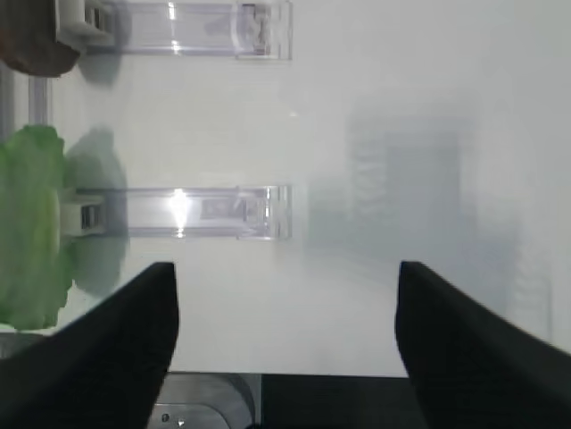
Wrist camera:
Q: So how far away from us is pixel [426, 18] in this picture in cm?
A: 29.4 cm
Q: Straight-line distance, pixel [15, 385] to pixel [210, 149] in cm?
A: 24.8 cm
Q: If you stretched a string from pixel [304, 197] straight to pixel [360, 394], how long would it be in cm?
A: 15.5 cm
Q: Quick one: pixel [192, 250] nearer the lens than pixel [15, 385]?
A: No
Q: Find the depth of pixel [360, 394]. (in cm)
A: 32.9 cm
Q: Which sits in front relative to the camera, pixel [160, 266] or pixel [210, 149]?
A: Pixel [160, 266]
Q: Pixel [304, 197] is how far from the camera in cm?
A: 30.4 cm
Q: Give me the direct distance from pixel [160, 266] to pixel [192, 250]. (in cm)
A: 19.7 cm
